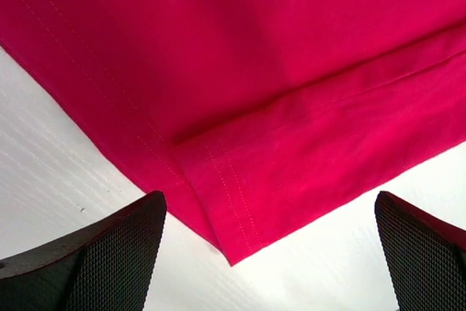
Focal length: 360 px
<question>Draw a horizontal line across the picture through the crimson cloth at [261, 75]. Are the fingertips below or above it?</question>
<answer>below</answer>
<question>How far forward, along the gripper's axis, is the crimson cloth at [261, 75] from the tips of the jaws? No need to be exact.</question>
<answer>5 centimetres</answer>
